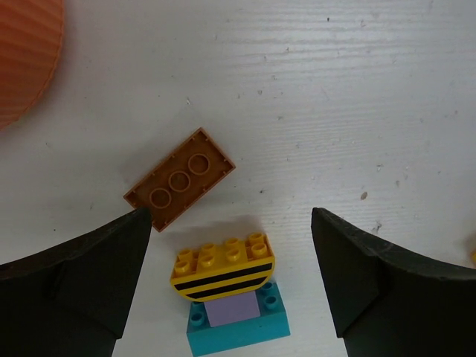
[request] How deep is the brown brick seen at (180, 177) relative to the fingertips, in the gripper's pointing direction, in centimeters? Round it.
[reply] ~3 centimeters
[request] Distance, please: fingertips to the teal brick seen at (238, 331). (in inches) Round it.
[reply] ~3 inches
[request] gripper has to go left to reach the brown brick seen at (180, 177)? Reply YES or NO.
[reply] YES
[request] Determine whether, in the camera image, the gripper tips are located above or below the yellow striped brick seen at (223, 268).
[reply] above
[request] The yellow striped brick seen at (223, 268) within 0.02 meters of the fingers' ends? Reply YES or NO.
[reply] NO
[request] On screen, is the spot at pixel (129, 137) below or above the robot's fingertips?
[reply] above
